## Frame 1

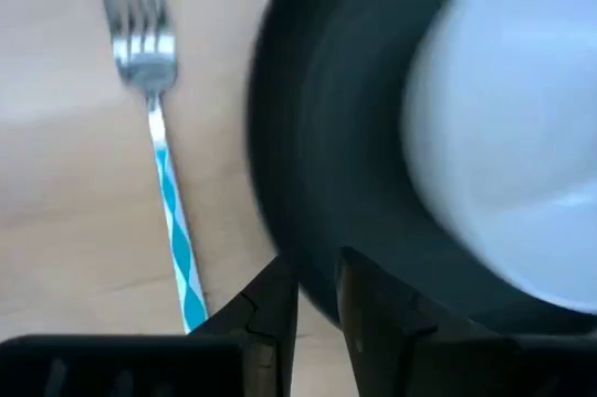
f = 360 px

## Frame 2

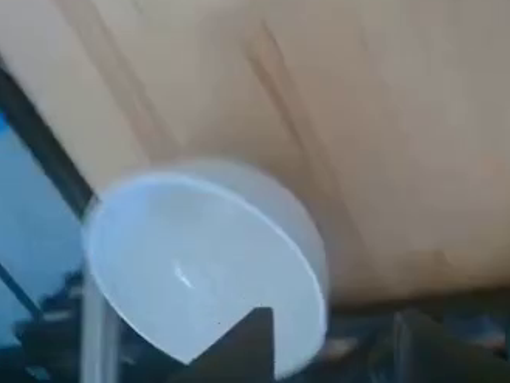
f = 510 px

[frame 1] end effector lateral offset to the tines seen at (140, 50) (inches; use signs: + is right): -3
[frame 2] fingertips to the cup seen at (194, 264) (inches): 10
